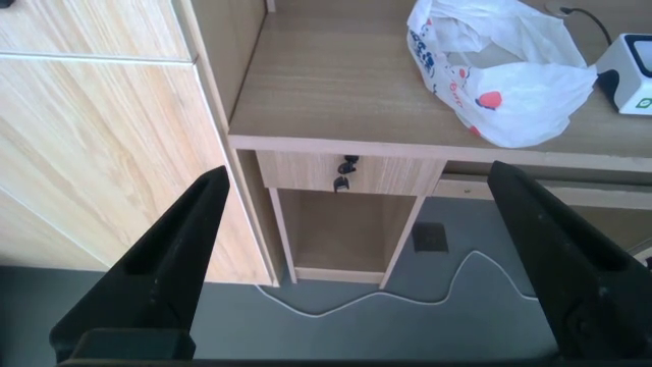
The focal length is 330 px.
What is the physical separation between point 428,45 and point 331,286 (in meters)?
0.742

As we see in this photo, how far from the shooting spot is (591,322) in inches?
3.09

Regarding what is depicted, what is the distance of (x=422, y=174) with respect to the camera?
51.9 centimetres

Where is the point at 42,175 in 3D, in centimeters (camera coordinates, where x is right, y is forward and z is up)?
(-46.3, 55.0, 2.6)

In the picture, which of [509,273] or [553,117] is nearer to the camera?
[553,117]

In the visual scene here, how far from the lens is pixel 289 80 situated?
513mm

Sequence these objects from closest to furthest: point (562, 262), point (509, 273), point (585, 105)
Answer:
point (562, 262)
point (585, 105)
point (509, 273)

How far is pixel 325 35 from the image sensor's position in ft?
1.918

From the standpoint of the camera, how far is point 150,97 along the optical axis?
0.404 metres

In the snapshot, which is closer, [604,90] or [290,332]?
[604,90]

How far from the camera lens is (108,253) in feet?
2.621

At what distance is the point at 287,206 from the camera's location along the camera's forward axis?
0.741m

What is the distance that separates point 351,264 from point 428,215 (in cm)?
37.8

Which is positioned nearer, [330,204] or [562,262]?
[562,262]

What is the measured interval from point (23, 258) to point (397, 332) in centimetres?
100.7

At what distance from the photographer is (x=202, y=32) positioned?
14.01 inches

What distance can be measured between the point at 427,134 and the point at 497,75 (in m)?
0.110

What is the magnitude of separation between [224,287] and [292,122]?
718mm

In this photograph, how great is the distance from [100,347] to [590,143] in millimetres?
574

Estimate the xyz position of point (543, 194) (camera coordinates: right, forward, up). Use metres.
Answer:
(0.069, 0.105, -0.001)

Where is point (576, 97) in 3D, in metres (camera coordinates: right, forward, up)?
(0.319, 0.423, 0.120)

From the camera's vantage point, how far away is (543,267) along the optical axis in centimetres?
9.6

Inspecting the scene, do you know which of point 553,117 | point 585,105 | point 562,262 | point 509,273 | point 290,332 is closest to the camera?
point 562,262
